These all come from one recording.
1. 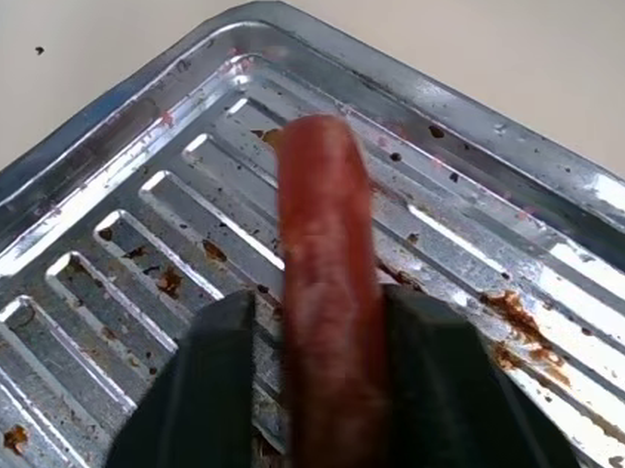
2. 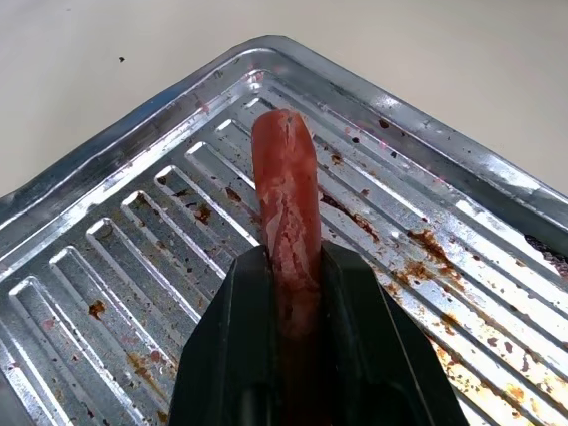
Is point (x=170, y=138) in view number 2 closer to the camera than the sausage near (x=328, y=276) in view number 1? No.
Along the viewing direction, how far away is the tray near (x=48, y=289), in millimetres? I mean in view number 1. 114 millimetres.
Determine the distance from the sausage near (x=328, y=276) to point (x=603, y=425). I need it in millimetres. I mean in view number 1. 52 millimetres.
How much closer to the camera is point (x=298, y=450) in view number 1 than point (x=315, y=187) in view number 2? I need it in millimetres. 23 millimetres.
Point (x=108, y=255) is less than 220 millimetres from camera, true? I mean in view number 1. Yes.
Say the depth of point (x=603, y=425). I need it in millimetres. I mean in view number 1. 96 millimetres.
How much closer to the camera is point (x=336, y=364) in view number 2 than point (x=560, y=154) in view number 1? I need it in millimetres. 50 millimetres.
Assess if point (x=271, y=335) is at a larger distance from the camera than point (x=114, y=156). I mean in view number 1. No.
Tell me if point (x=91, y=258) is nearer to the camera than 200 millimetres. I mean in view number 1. Yes.
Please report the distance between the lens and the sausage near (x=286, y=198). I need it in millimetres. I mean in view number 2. 93 millimetres.
